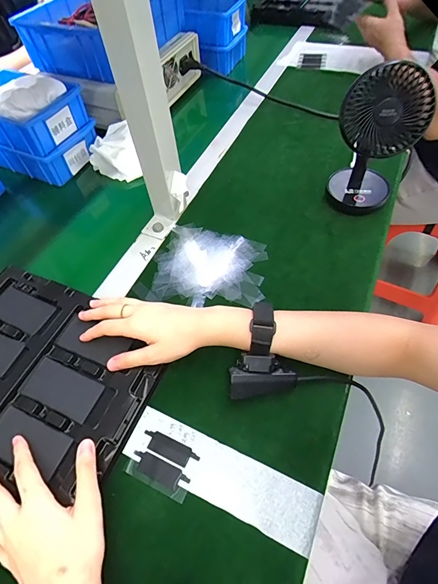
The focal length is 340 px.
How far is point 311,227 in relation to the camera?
51.7 centimetres

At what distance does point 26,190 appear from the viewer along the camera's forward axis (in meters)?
0.676

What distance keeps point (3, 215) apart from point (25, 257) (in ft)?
0.334

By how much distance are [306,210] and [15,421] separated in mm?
480

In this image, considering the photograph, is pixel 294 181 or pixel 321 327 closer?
pixel 321 327

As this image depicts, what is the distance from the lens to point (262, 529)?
31.7cm

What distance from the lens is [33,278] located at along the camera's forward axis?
1.571 feet

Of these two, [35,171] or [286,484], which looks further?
[35,171]

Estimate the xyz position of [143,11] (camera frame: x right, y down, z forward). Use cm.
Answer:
(-7.4, -27.4, 32.1)

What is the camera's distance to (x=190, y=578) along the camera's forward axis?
30.1 cm

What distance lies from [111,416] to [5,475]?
0.353 ft

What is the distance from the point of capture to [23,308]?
43.6 centimetres

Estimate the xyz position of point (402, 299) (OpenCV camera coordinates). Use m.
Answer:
(0.756, 0.030, 1.401)

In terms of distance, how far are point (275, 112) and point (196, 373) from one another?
0.601m

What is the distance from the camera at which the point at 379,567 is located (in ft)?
1.389

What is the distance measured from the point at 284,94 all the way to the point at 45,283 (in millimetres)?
809

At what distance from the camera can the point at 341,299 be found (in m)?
0.462

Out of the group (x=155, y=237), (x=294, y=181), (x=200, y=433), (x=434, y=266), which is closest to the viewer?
(x=200, y=433)

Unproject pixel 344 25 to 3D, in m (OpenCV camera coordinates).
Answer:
(0.321, -0.682, 0.848)

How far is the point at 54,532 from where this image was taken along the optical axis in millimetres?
280

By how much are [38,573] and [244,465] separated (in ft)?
0.613

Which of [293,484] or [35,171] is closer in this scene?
[293,484]

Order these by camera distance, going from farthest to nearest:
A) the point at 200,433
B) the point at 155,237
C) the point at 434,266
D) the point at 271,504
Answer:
1. the point at 434,266
2. the point at 155,237
3. the point at 200,433
4. the point at 271,504
